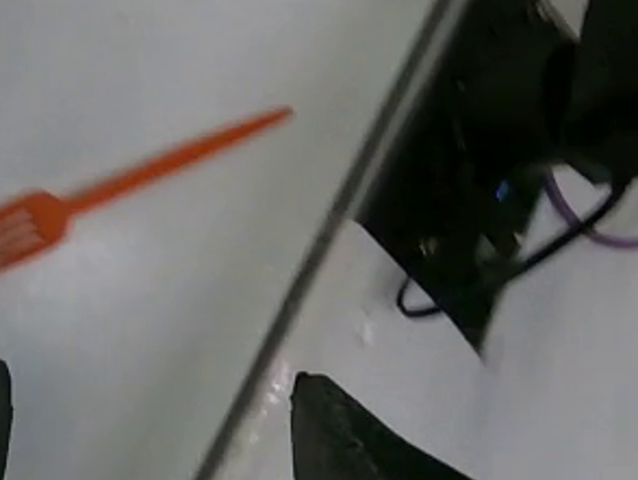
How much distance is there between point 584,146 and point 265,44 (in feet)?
0.500

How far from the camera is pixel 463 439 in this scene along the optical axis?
0.475 m

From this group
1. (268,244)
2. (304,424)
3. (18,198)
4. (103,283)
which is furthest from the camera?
(268,244)

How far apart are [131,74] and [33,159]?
60 millimetres

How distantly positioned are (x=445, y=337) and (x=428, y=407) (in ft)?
0.128

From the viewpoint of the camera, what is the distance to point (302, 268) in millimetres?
410

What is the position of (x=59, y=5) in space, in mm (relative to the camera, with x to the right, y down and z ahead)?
(-103, -94, 333)

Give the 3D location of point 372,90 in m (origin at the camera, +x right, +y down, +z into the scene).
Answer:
(0.026, -0.076, 0.452)

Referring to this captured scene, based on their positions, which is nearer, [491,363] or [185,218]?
[185,218]

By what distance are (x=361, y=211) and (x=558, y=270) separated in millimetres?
176

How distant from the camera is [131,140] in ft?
1.151

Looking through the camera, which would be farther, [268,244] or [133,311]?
[268,244]

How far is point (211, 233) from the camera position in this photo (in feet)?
1.230

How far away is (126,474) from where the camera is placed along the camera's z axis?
33.5 cm

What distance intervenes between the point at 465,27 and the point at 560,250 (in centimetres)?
13.8

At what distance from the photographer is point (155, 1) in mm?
366

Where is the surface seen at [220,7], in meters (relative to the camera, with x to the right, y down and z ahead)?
(-0.045, -0.105, 0.390)

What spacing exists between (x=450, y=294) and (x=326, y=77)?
13.2 cm

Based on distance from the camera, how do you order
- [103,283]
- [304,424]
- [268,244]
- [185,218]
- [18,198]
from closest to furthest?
1. [304,424]
2. [18,198]
3. [103,283]
4. [185,218]
5. [268,244]

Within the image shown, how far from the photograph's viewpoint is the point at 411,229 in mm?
450

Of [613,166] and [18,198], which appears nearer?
[18,198]

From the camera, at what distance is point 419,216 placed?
0.454 metres

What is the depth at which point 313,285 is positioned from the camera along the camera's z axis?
16.26 inches
